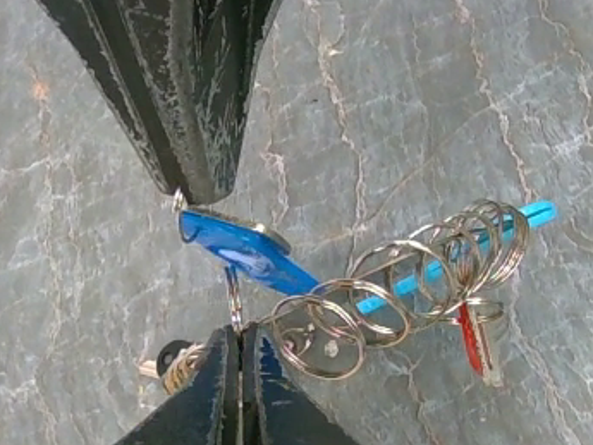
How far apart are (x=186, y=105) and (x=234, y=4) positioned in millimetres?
21

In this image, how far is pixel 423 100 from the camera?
32.5cm

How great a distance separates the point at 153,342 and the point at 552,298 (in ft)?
0.61

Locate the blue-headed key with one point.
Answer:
(243, 249)

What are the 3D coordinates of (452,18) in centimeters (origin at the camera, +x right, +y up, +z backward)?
(7.5, 9.8, -33.6)

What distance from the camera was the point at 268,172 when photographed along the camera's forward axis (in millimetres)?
346

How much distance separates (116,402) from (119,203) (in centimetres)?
11.5

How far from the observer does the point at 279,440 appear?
0.09m

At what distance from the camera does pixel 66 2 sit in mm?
92

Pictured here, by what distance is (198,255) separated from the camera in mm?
344

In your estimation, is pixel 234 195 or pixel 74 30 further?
pixel 234 195

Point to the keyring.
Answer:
(415, 284)

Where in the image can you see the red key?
(475, 344)

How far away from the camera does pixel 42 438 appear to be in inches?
13.44

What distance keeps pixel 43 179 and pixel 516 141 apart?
28.2 centimetres

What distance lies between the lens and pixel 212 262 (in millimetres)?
339

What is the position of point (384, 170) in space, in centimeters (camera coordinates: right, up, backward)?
(4.0, 2.4, -31.8)

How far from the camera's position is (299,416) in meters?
0.10

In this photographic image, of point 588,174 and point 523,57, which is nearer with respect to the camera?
point 588,174

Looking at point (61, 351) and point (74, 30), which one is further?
point (61, 351)
